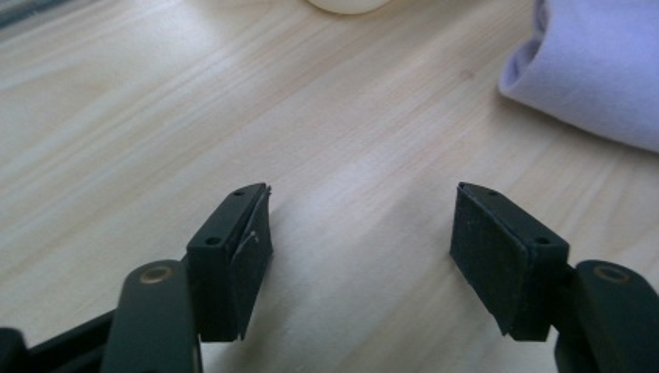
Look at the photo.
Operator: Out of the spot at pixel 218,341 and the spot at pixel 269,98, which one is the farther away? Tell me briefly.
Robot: The spot at pixel 269,98, I'd say.
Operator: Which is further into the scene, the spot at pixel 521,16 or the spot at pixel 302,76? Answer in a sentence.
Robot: The spot at pixel 521,16 is further.
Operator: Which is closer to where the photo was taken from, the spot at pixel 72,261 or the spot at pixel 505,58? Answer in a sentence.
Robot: The spot at pixel 72,261 is closest.
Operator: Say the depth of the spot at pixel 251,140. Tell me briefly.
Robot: About 12.5 cm.
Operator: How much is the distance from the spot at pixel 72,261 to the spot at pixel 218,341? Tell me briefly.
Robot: Close to 6.8 cm.
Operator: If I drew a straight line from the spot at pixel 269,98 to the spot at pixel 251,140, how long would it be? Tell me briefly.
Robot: approx 2.0 cm
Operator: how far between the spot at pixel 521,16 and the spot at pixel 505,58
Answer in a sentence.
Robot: My estimate is 3.0 cm.
